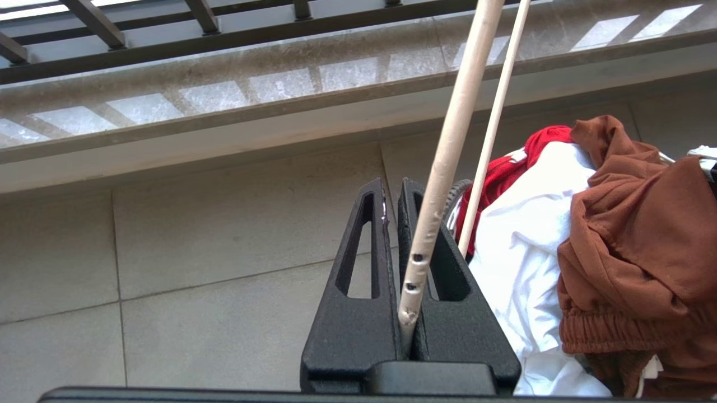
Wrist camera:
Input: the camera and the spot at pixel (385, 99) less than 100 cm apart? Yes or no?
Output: Yes
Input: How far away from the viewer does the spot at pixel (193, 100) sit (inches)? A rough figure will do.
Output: 21 in
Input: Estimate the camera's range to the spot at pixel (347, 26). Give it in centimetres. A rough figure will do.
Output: 53 cm
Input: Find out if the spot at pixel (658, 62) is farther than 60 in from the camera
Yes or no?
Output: No
